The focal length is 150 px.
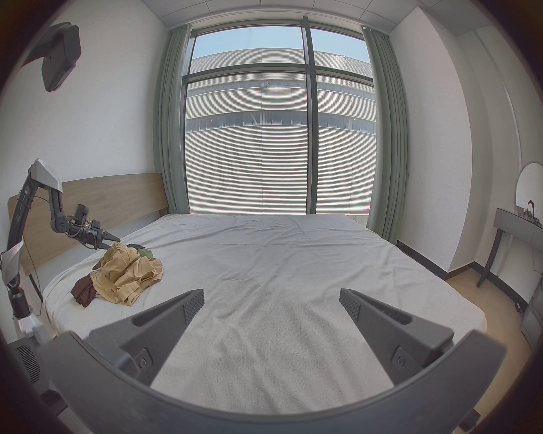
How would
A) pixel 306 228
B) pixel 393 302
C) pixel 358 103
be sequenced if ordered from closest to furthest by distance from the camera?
pixel 393 302, pixel 306 228, pixel 358 103

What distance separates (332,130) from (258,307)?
1.642m

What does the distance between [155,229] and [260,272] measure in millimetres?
1023

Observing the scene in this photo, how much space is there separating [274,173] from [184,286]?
132.5cm

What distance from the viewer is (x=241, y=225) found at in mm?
1135

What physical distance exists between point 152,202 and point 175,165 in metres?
0.441

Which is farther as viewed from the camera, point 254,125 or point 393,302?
point 254,125

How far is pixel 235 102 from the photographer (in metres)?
1.327

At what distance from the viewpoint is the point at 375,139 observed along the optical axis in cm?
130.4

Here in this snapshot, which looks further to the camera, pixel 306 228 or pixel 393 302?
pixel 306 228

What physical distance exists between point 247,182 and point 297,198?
0.565 metres

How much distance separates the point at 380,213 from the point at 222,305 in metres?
1.674

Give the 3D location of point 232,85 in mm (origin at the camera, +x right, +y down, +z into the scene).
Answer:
(-441, -1486, 1272)

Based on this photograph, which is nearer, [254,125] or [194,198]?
[254,125]

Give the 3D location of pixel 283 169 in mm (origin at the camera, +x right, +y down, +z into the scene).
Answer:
(128, -510, 1514)

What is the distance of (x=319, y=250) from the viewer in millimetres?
746

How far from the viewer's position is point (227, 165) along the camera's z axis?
4.882 feet

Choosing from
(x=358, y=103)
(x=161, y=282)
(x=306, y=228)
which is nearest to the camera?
(x=161, y=282)

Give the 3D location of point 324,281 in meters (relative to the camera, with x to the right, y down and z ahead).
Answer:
(0.202, 0.245, 0.513)

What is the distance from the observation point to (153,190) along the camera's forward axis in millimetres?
1245

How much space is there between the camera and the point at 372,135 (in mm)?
1296

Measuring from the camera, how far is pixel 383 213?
1.356 meters

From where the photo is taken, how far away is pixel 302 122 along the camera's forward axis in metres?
1.392
